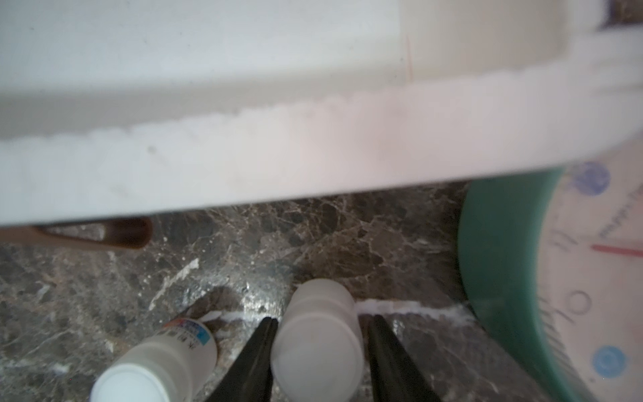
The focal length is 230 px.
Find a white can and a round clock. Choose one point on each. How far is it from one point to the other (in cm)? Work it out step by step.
White can: at (318, 346), depth ≈ 7.5 cm
Round clock: at (550, 238), depth ≈ 7.3 cm
Difference across the image ≈ 8.3 cm
Depth difference = 7.5 - 7.3 = 0.2 cm
Distance = sqrt(difference across the image^2 + depth difference^2) = sqrt(8.3^2 + 0.2^2) = 8.3 cm
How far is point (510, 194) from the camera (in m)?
0.078
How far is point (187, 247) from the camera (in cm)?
11.6
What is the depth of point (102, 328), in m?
0.121
